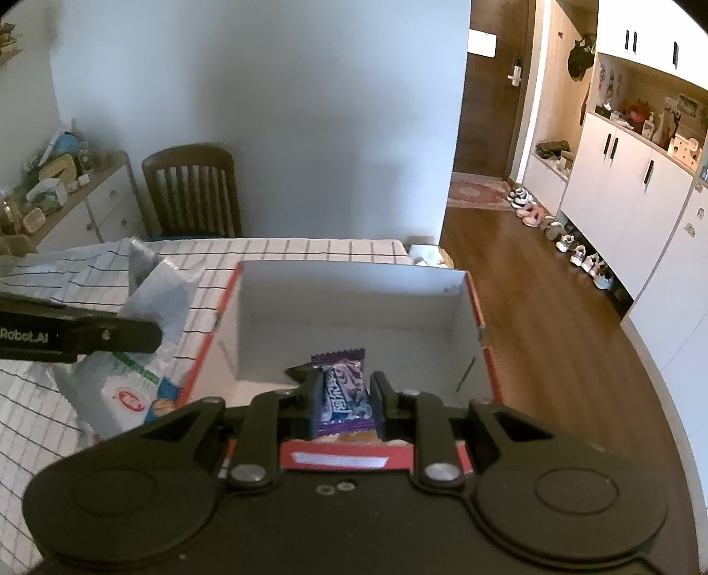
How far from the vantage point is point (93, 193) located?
85.2 cm

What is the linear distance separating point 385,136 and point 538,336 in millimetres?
1148

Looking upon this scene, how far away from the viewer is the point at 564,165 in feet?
6.225

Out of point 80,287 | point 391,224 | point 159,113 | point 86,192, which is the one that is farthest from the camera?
point 391,224

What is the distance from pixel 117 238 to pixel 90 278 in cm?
65.9

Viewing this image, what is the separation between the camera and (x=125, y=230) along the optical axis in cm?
108.0

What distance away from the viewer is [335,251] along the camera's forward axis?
0.577 metres

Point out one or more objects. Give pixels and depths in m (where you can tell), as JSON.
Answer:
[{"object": "purple candy packet", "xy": [342, 389], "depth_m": 0.134}, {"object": "sideboard", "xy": [67, 199]}, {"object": "dark wrapped snack", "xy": [298, 371]}, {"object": "wooden chair", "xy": [190, 189], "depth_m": 1.136}]

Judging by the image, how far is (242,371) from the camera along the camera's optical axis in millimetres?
390

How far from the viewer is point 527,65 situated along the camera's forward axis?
6.133 ft

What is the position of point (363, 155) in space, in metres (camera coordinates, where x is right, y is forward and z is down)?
(0.058, 1.096, -0.523)

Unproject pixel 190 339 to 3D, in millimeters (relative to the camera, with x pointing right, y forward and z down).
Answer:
(-221, 430, 54)

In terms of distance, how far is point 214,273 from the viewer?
534 mm

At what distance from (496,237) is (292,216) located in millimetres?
1419

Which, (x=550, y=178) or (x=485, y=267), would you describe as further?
(x=550, y=178)

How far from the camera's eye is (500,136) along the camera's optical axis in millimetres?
2389

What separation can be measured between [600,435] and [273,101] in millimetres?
1795
